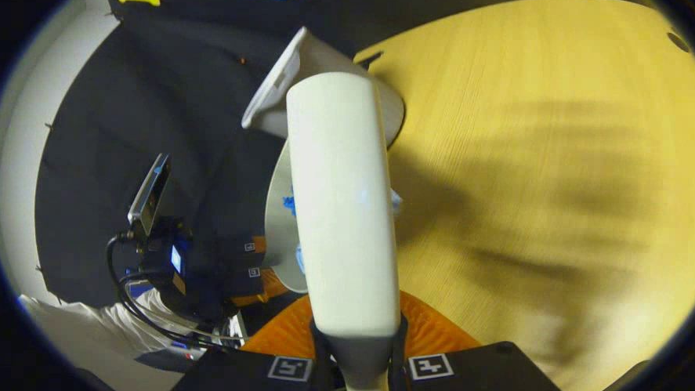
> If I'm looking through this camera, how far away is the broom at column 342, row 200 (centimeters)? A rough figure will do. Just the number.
9
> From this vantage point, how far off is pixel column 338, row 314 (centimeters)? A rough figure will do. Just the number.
9
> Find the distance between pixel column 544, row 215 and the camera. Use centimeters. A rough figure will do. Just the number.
20
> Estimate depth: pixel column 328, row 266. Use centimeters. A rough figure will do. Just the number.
9
